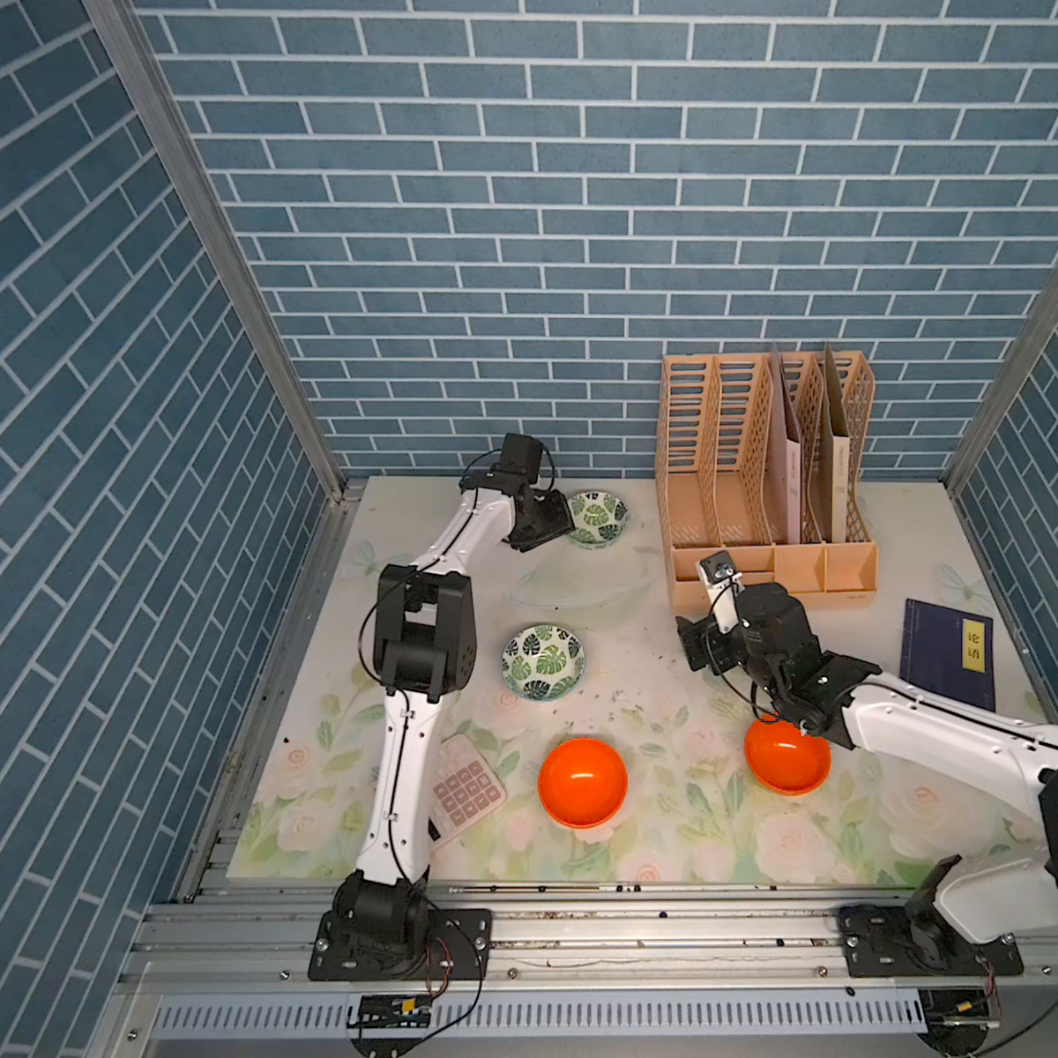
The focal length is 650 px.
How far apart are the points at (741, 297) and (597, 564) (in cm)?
47.9
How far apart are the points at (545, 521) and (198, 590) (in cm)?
47.4
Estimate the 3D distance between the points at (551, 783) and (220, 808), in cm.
47.4
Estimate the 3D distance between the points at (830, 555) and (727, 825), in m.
0.437
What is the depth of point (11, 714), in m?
0.595
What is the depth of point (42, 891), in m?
0.634
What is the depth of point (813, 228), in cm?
90.1
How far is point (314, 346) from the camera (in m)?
1.042
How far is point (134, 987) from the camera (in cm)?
72.6
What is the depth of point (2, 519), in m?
0.587
